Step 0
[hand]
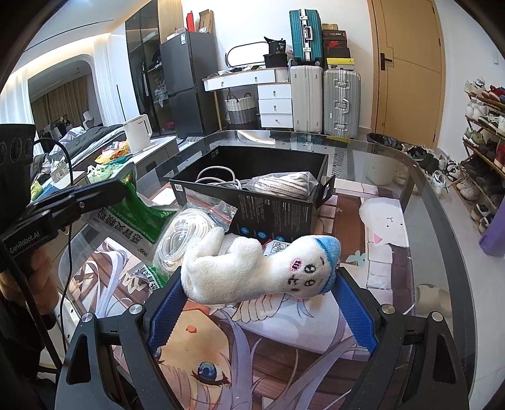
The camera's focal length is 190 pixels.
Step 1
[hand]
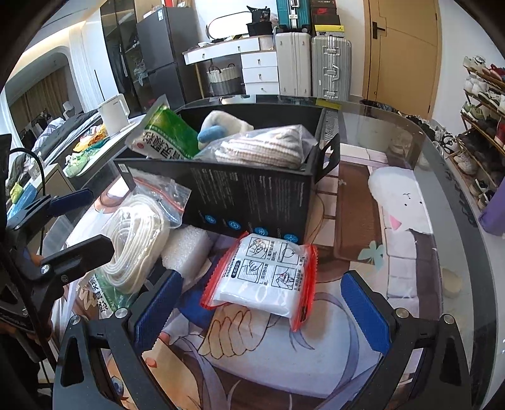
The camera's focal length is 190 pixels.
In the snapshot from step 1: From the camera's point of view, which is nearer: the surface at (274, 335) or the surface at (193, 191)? The surface at (274, 335)
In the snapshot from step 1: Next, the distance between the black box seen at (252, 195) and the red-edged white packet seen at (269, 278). 4.9 cm
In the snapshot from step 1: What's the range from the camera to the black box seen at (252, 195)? 11.5 cm
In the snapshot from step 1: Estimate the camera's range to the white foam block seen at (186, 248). 12.9 cm
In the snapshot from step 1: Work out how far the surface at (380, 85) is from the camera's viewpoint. 143.8 cm
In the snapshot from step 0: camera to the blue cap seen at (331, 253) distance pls 9.8 cm
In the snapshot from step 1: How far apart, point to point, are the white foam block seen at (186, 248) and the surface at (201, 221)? 3.6 cm
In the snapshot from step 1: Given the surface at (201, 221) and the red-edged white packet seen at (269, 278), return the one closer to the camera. The red-edged white packet seen at (269, 278)
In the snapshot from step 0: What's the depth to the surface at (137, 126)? 88.7 cm
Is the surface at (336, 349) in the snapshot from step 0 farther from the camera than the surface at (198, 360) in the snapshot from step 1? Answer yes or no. Yes
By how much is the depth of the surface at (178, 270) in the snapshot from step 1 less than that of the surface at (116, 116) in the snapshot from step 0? 226.4 cm
